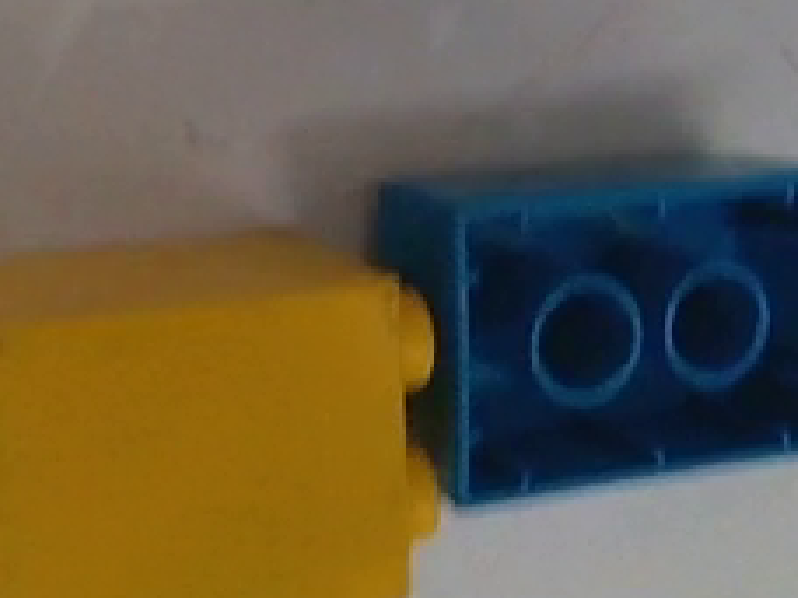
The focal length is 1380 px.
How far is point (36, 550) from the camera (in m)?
0.117
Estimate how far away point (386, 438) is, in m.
0.126
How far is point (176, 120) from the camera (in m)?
0.149
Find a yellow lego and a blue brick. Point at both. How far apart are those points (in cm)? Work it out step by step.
Yellow lego: at (187, 466), depth ≈ 12.0 cm
Blue brick: at (638, 323), depth ≈ 14.4 cm
Offset across the image ≈ 4.7 cm
Depth offset = 14.4 − 12.0 = 2.4 cm
Total distance = √(offset across the image² + depth offset²) = √(4.7² + 2.4²) = 5.3 cm
